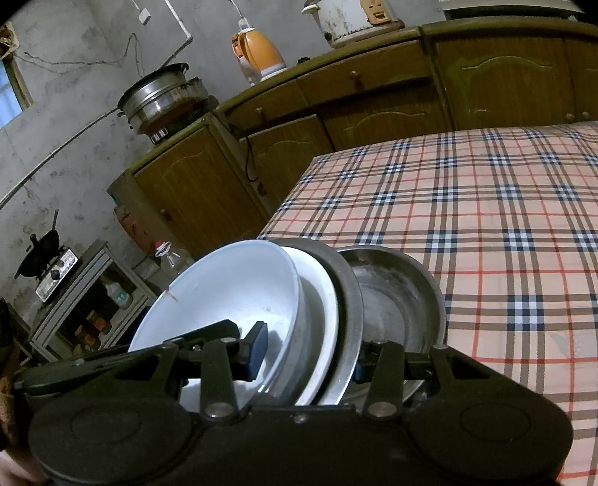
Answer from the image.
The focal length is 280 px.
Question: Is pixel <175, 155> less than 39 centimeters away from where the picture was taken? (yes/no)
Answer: No.

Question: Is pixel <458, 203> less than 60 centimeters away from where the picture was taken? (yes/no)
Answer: Yes.

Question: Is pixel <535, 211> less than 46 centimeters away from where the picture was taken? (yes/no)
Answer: Yes.

